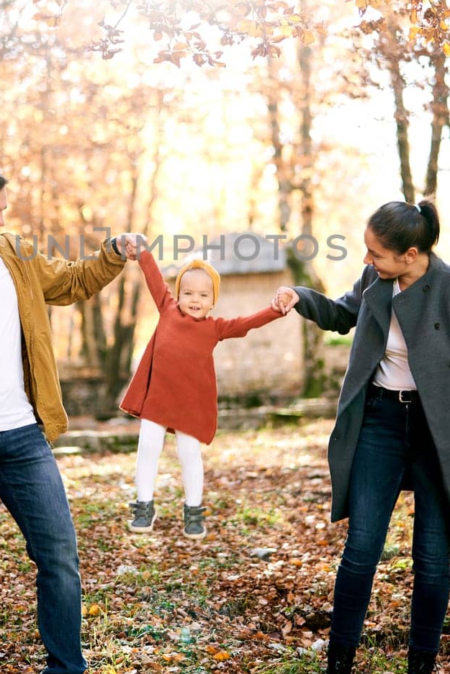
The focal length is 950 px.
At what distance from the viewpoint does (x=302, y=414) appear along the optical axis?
17.4 metres

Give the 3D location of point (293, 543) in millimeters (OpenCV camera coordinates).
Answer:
(489, 1483, 7099)

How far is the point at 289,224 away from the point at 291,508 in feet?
43.8

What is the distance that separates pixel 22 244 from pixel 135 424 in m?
15.3

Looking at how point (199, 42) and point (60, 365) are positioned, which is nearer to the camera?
point (199, 42)

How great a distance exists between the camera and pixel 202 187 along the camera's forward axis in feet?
105

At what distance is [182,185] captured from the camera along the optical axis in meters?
29.5

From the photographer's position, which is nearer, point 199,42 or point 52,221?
point 199,42

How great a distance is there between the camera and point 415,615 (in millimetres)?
4382

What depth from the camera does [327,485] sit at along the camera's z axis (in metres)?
9.09

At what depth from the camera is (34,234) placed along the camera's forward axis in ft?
56.5

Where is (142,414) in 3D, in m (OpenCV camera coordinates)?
(-0.53, 0.49, 6.14)

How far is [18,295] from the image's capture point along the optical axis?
4282mm

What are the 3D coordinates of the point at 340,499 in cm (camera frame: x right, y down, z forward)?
(51, 71, 433)

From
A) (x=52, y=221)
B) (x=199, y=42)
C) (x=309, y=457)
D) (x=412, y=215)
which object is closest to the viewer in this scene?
(x=412, y=215)

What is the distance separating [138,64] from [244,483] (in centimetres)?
1186

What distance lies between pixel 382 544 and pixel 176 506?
426 centimetres

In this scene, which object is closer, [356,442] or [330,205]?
[356,442]

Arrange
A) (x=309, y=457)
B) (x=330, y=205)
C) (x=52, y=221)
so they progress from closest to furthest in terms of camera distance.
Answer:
1. (x=309, y=457)
2. (x=52, y=221)
3. (x=330, y=205)

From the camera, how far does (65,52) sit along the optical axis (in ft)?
38.8

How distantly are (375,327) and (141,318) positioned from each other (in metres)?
30.3

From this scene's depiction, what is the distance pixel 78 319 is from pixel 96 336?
7.13 metres

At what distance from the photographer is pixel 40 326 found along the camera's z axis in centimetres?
431
